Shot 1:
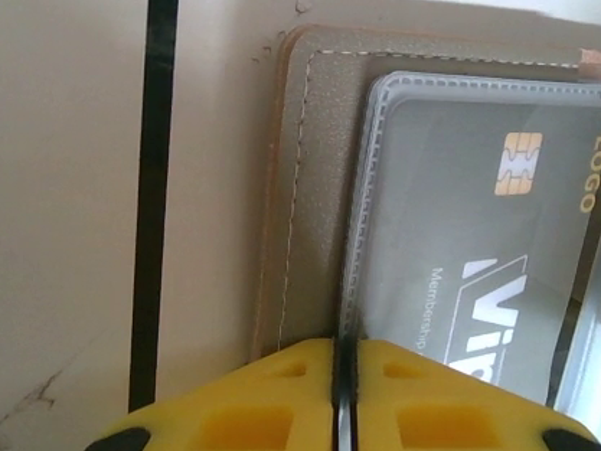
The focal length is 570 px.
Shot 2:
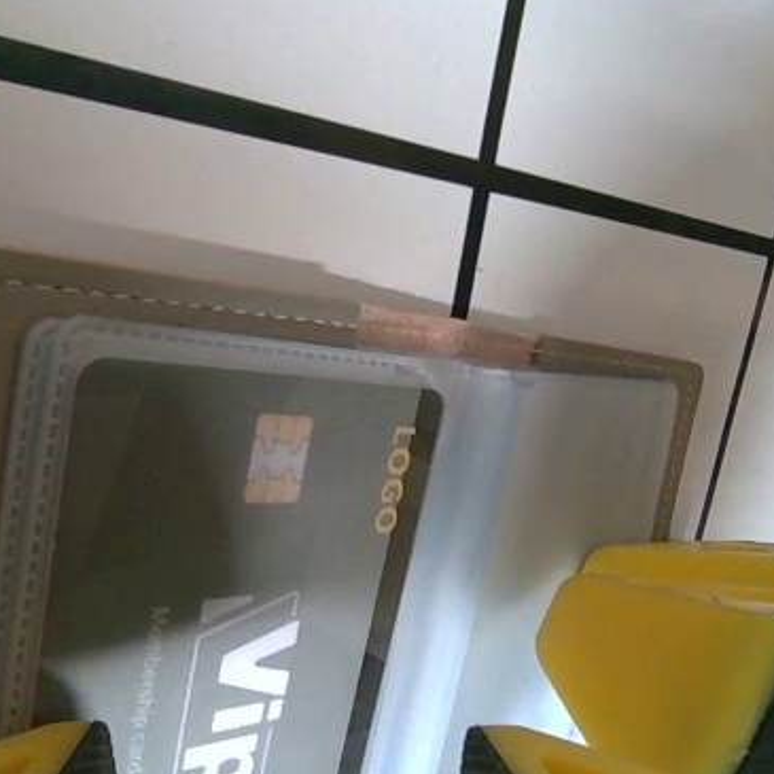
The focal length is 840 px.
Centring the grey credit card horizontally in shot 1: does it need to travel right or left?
left
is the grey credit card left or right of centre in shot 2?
left
